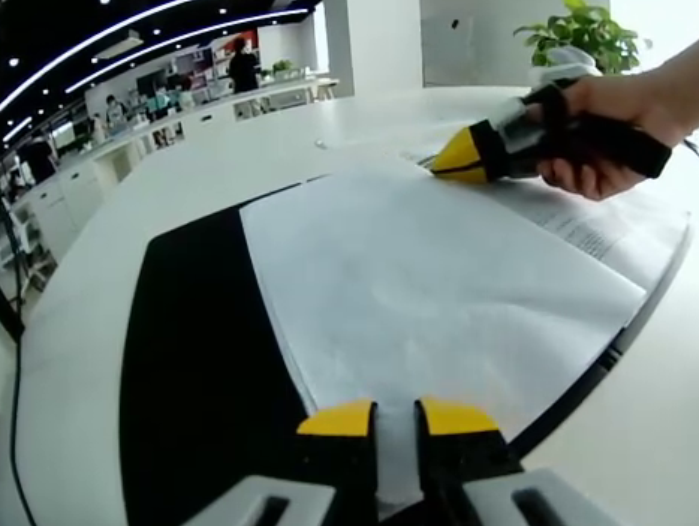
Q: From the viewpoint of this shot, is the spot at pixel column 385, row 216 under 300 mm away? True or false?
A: true
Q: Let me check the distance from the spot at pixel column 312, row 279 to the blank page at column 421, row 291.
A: 70 mm
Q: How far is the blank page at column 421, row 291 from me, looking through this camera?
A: 172 mm
